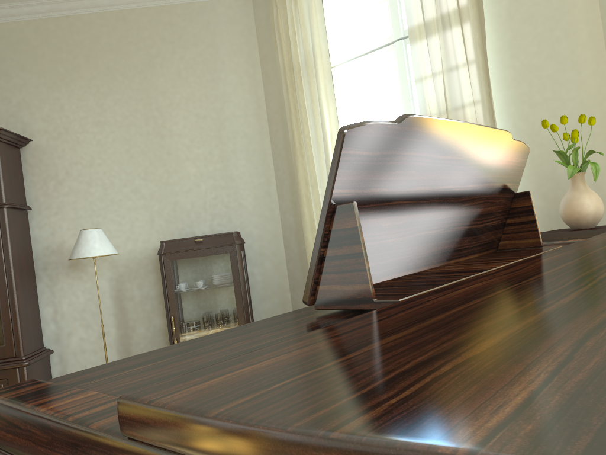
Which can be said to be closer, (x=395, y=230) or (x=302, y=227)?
(x=395, y=230)

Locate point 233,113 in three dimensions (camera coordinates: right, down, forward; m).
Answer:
(-0.63, -1.02, 4.72)

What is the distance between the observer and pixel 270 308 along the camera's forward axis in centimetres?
469

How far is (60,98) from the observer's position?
4.65m

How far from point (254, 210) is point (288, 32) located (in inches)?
60.3

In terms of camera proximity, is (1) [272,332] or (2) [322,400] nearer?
(2) [322,400]

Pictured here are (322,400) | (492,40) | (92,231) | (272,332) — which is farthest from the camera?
(92,231)

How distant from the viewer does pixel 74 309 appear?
4.61m

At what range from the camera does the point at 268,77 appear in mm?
4682

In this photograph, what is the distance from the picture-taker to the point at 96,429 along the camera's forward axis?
356 millimetres

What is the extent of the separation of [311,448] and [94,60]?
5.08m

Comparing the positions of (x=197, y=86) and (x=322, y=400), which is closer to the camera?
(x=322, y=400)

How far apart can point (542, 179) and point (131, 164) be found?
3342mm

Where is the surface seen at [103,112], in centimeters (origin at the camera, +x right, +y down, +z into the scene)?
(-178, -102, 467)

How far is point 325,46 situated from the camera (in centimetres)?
401

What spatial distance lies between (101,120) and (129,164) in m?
0.47

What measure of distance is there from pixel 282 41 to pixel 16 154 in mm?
2423

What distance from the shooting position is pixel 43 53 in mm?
4655

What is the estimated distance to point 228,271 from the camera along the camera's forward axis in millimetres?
4139

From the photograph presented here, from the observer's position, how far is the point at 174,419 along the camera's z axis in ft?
0.94

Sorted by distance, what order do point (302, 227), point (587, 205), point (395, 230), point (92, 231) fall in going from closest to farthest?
point (395, 230) < point (587, 205) < point (92, 231) < point (302, 227)

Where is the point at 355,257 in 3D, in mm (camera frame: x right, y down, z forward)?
(72, 41, 719)

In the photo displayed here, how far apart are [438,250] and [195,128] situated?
3.97 meters
